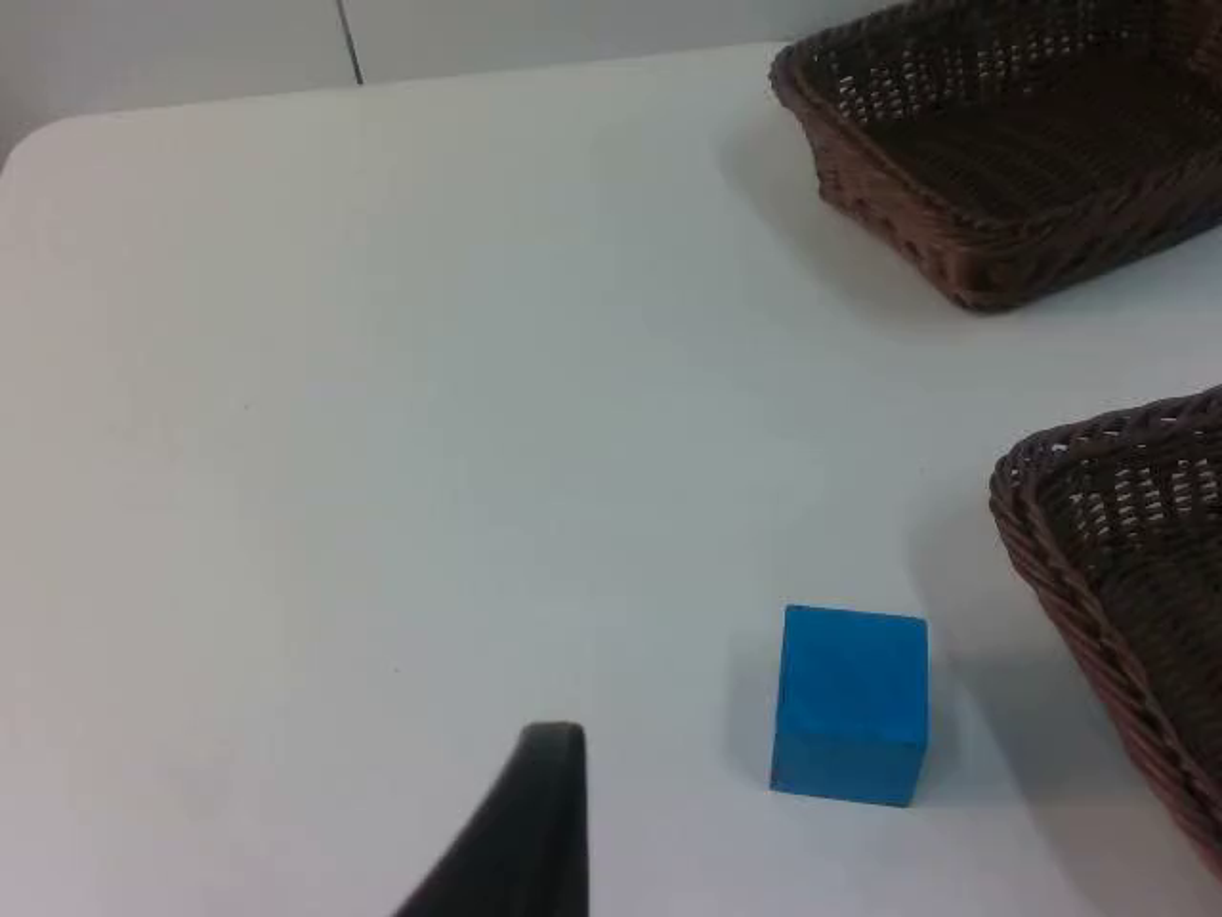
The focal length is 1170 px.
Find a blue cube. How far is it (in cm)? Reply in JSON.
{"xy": [854, 667], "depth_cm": 39.6}
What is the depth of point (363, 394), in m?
0.56
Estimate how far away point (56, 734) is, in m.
0.45
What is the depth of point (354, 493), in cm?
52.3
